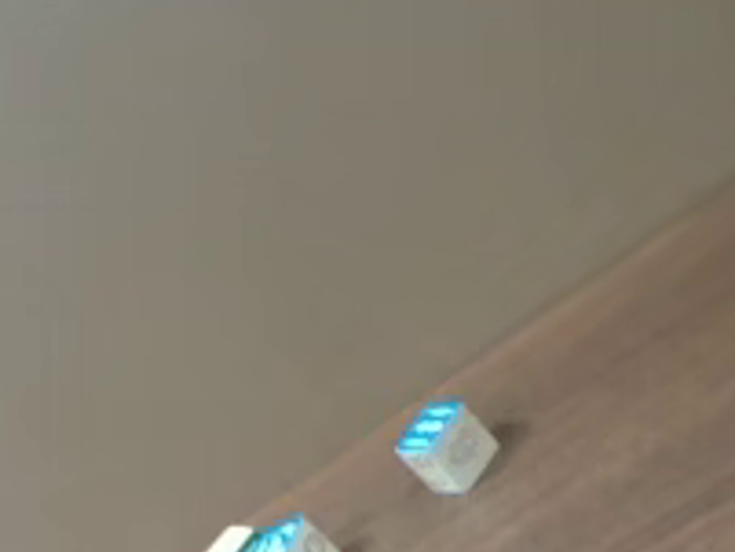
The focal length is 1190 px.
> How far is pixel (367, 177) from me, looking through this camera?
about 63 centimetres
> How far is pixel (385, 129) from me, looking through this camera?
about 61 centimetres
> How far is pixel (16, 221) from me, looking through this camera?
about 65 centimetres
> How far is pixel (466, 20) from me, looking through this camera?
about 59 centimetres
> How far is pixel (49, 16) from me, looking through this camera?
about 60 centimetres
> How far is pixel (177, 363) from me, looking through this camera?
about 68 centimetres
